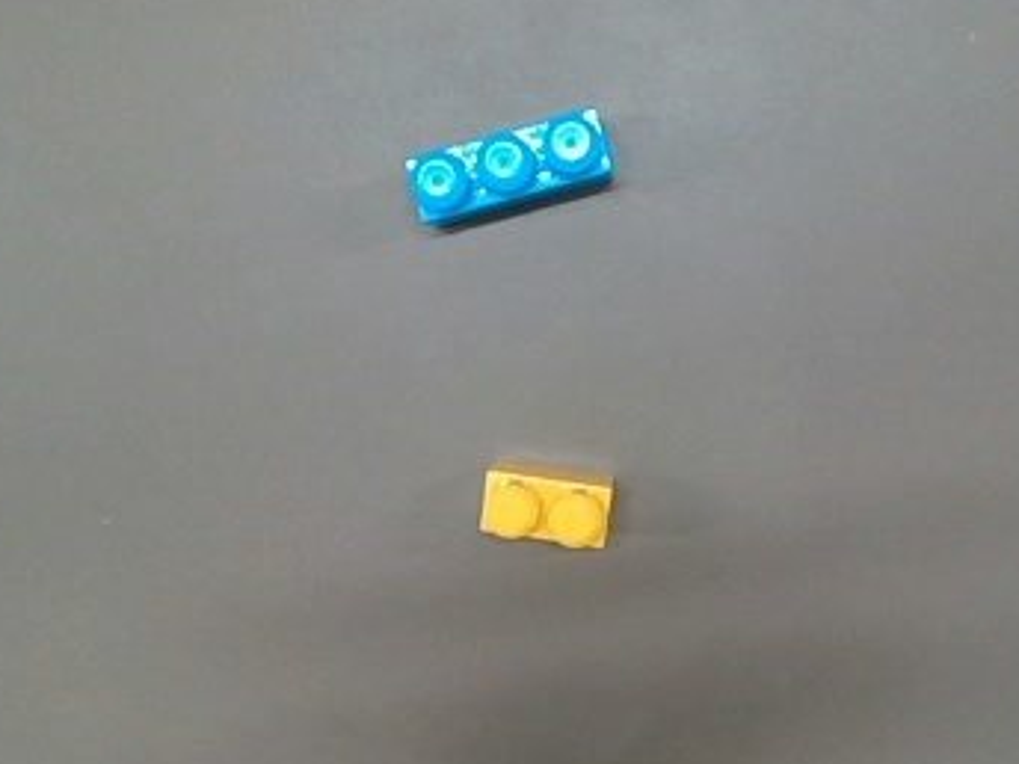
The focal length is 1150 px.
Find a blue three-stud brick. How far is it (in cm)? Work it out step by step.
Location: (549, 158)
Edges: (412, 198), (606, 143)
Size in the image = √((606 - 412)² + (198 - 143)²) = 202 px
Real size ≈ 9.4 cm
Distance from the camera = focal length · real size / size in the image = 1150 · 9.4 / 202 = 53.5 cm
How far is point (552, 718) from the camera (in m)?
0.62
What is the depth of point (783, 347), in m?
0.59
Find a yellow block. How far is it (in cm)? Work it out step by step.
Location: (549, 504)
Edges: (483, 496), (609, 514)
Size in the image = √((609 - 483)² + (514 - 496)²) = 127 px
Real size ≈ 6.3 cm
Distance from the camera = focal length · real size / size in the image = 1150 · 6.3 / 127 = 57.0 cm
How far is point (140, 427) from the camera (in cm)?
60.3
